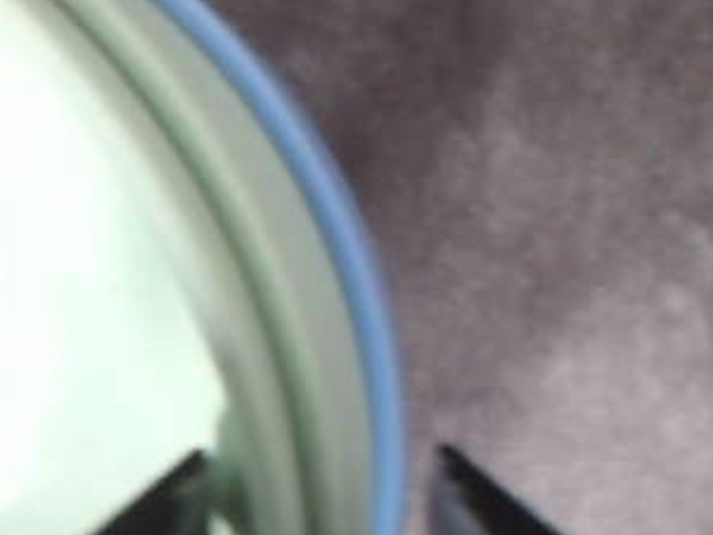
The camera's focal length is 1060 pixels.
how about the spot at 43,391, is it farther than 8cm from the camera yep
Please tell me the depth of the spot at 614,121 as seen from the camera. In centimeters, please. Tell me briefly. The camera is separated from the spot at 614,121 by 15.3cm.
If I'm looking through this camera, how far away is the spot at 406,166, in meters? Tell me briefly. Seen from the camera, the spot at 406,166 lies at a depth of 0.162m.
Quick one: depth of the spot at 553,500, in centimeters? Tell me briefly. Along the camera's viewing axis, the spot at 553,500 is 16.6cm out.
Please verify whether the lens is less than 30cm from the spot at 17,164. yep
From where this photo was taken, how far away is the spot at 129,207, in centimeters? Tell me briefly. In this image, the depth of the spot at 129,207 is roughly 12.4cm.
